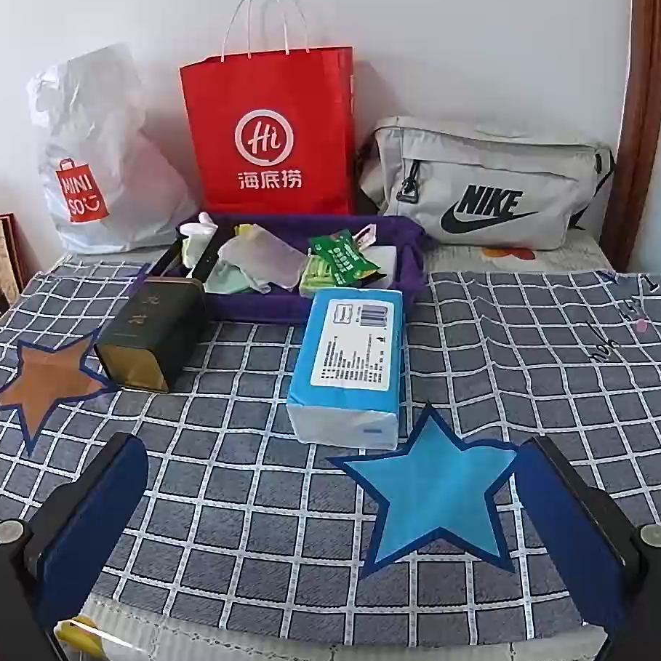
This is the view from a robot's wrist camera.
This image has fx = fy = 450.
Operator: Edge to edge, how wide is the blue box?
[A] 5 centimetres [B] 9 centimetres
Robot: B
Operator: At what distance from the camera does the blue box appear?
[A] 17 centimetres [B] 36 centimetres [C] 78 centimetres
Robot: B
